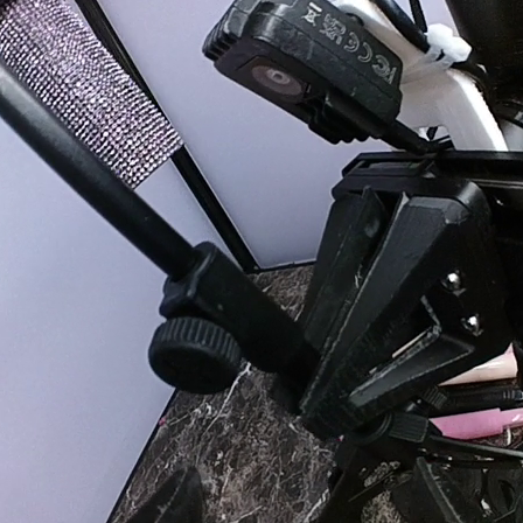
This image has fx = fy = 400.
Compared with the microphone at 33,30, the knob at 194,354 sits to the right in the photo.
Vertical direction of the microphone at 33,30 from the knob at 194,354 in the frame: up
